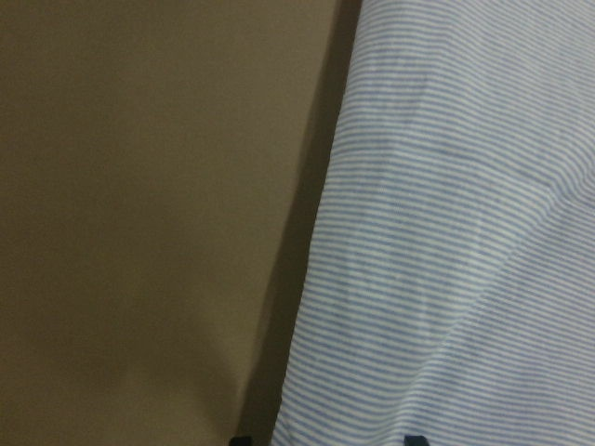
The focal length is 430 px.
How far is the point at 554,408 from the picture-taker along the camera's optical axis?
0.18m

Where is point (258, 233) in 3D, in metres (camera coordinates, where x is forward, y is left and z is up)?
(0.168, 0.015, -0.003)

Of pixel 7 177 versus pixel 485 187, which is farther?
pixel 485 187

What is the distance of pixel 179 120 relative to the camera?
0.16 metres

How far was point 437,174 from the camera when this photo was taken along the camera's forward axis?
169 mm

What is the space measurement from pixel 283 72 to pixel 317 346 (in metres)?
0.11

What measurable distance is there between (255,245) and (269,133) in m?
0.04

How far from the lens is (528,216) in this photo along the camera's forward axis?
0.18 meters

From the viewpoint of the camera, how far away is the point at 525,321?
183mm

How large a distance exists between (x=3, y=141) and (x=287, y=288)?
0.375ft

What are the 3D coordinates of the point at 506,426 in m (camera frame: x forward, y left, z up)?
(0.178, -0.086, -0.083)

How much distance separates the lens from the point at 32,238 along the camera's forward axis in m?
0.15

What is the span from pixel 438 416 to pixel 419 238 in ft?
0.23

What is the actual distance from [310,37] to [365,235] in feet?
0.28

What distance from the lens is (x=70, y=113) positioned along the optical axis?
155 mm

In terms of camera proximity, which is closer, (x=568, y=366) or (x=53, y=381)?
(x=53, y=381)

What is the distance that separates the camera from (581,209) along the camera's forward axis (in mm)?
191

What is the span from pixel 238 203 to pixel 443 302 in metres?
0.09

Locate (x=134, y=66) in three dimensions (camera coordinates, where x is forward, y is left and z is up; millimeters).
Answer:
(161, 61, 59)

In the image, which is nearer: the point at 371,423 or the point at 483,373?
the point at 371,423

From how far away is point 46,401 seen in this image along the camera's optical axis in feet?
0.49
